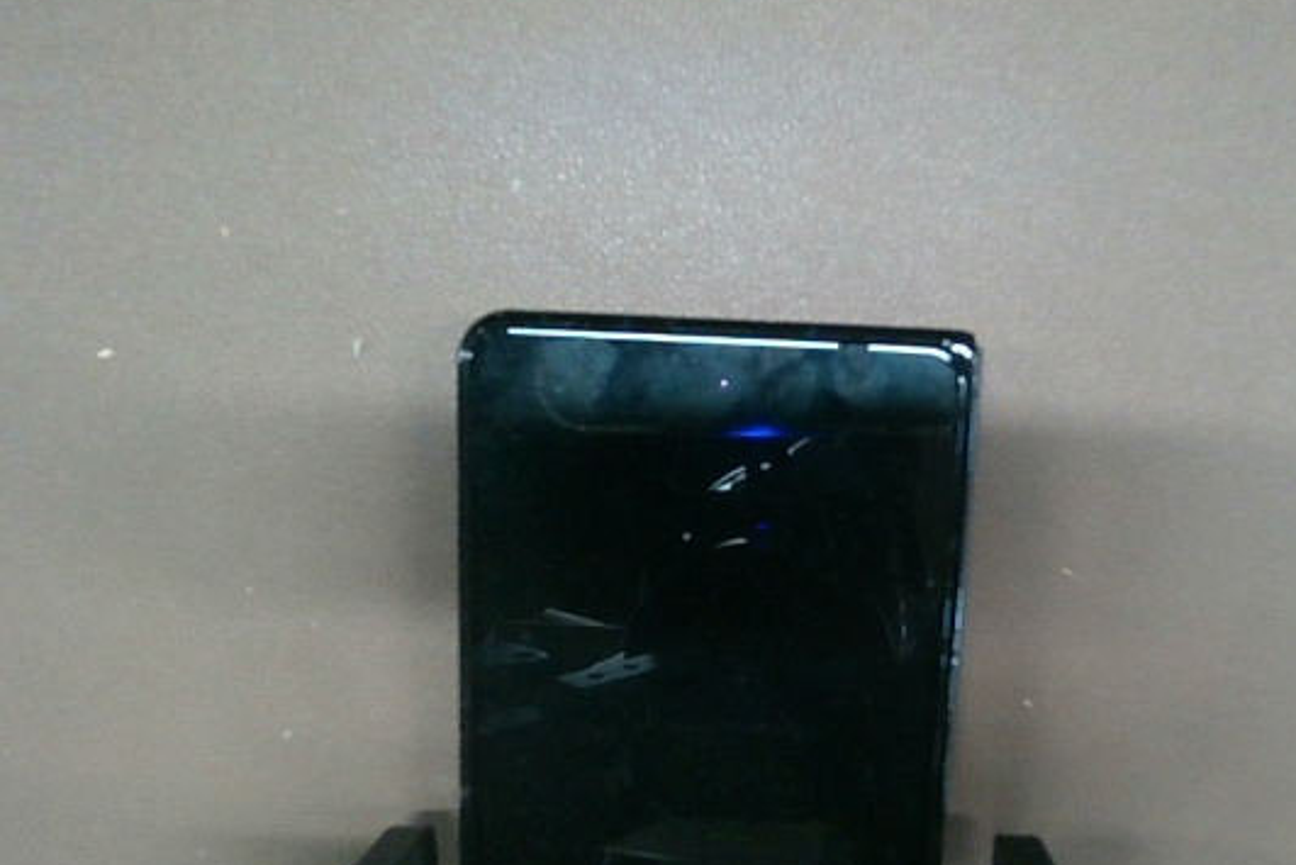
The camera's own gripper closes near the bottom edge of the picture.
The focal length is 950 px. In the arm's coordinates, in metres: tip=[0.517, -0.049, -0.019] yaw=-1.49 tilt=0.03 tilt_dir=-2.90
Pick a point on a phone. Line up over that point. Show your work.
Phone: at (707, 729)
Spot straight below the gripper: (723, 856)
Offset right in the picture ≈ 0.000 m
Offset up in the picture ≈ 0.034 m
Picture right, in the arm's axes = (cos(yaw), sin(yaw)) = (cos(-1.49), sin(-1.49)) = (0.081, -0.997)
Picture up, in the arm's axes = (-sin(yaw), cos(yaw)) = (0.997, 0.081)
Move = offset right * picture right + offset up * picture up = 0.000 * (0.081, -0.997) + 0.034 * (0.997, 0.081) = (0.034, 0.003) m
New position = tip + move = (0.517, -0.049) + (0.034, 0.003) = (0.551, -0.046) m
Length of the move = sqrt(0.034^2 + 0.003^2) = 0.034 m
Already lined up (within 0.02 m)? 0.034 >= 0.02, so no
